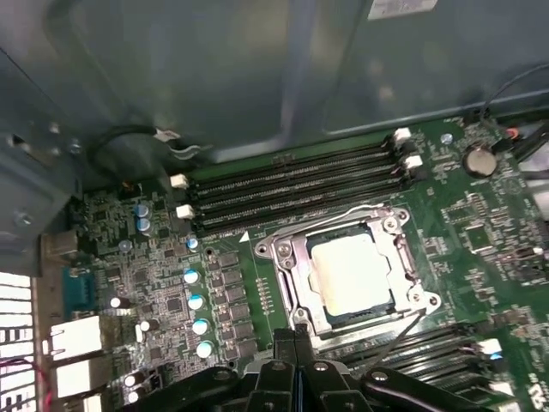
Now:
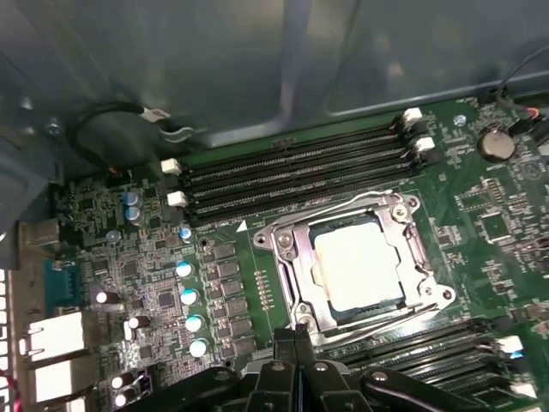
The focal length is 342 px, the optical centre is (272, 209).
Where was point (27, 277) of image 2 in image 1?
[47, 284]
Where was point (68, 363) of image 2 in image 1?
[87, 362]
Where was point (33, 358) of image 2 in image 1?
[55, 357]
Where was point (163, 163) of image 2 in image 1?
[172, 178]
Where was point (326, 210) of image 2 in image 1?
[322, 222]
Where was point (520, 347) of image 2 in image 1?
[499, 349]
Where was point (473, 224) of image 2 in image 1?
[457, 235]
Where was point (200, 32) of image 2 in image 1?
[210, 66]
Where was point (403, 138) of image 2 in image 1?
[394, 156]
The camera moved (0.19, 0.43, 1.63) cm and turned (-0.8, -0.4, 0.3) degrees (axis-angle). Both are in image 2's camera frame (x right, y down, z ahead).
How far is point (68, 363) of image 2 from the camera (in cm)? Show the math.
Same point in image 1: (87, 362)
Lens distortion: small
Corrected for the turn = (87, 362) rotated by (0.8, 0.4, -0.3) degrees = (92, 357)
Parallax in x = 92 - 68 = 24 px
Pixels from centre = 92 - 272 = -180 px
Depth = (focal length × move right - pixels from centre × move ahead) / parallax = (342 × 0.19 - (-180) × 1.63) / 24 = (64.98 - (-293.4)) / 24 = 358.38 / 24 = 14.9 cm
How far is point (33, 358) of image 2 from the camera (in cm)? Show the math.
Same point in image 1: (55, 357)
Lens distortion: small
Corrected for the turn = (55, 357) rotated by (0.8, 0.4, -0.3) degrees = (60, 352)
Parallax in x = 60 - 33 = 27 px
Pixels from centre = 60 - 272 = -212 px
Depth = (focal length × move right - pixels from centre × move ahead) / parallax = (342 × 0.19 - (-212) × 1.63) / 27 = (64.98 - (-345.56)) / 27 = 410.54 / 27 = 15.2 cm
